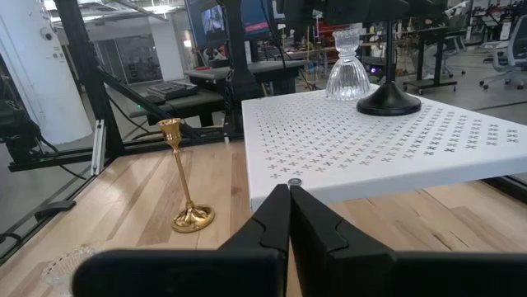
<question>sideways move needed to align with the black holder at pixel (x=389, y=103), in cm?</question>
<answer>12.8 centimeters to the right.</answer>
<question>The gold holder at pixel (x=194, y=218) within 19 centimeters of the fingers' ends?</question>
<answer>No.</answer>
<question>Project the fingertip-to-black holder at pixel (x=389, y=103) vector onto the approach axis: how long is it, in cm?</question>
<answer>20.1 centimeters.</answer>
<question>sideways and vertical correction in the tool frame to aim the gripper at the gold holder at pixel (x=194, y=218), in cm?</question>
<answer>11.9 centimeters to the left and 18.7 centimeters down.</answer>
